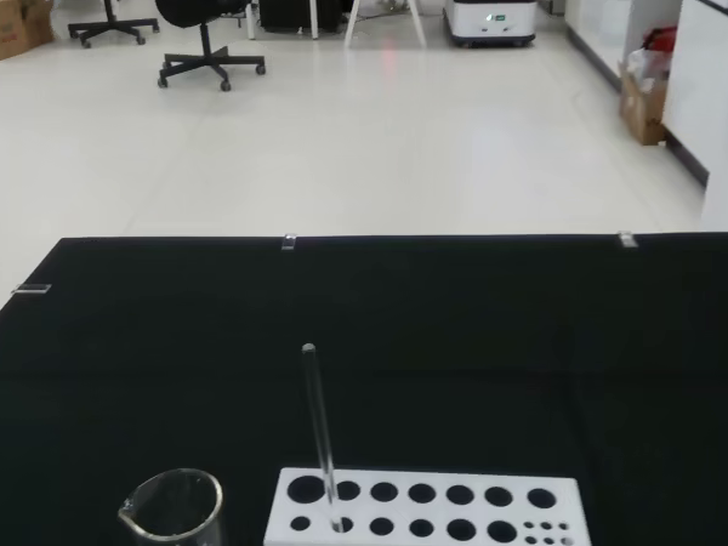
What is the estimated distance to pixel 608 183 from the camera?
2822 millimetres

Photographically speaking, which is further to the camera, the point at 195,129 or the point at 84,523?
the point at 195,129

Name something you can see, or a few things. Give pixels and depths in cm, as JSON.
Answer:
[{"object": "rod", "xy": [319, 432], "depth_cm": 49.3}, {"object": "rack", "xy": [427, 519], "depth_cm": 53.5}]

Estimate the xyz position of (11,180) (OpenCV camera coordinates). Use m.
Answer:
(-1.354, -0.358, 2.897)

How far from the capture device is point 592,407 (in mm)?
767

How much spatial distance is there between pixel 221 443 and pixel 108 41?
4.57 meters

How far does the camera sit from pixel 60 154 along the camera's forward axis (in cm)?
311.2

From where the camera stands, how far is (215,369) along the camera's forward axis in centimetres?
83.5

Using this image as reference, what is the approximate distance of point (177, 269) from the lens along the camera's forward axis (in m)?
1.03

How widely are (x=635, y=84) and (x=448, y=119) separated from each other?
0.82 metres

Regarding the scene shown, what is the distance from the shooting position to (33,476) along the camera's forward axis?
70.0cm

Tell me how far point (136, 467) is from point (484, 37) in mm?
3953

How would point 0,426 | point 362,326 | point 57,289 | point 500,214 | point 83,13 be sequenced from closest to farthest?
1. point 0,426
2. point 362,326
3. point 57,289
4. point 500,214
5. point 83,13

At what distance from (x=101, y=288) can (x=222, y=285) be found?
0.521ft

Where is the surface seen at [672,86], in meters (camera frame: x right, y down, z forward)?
(1.220, -0.738, 2.938)

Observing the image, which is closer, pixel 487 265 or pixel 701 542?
pixel 701 542

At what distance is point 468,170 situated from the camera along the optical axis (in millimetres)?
2952

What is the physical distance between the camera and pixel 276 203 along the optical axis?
2.70m
